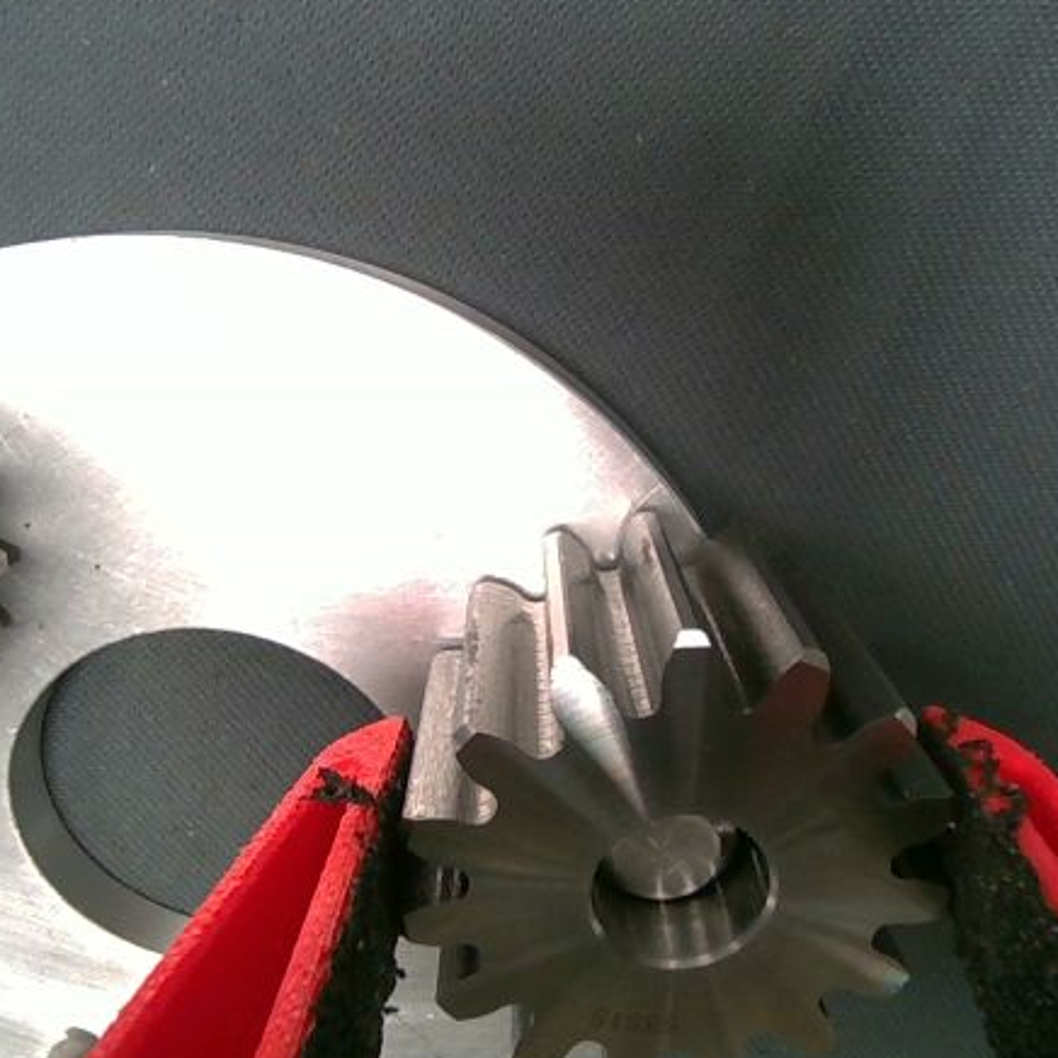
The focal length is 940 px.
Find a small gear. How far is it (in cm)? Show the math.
Position in the image: (651, 833)
Endpoints: (457, 651), (822, 1000)
Apparent span = √((822 − 457)² + (1000 − 651)²) = 505 px
True span ≈ 4.6 cm
Depth = focal length × true span ÷ apparent span = 940 × 4.6 ÷ 505 = 8.6 cm
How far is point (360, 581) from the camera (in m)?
0.103
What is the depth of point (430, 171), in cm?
9.7
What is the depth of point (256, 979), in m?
0.065
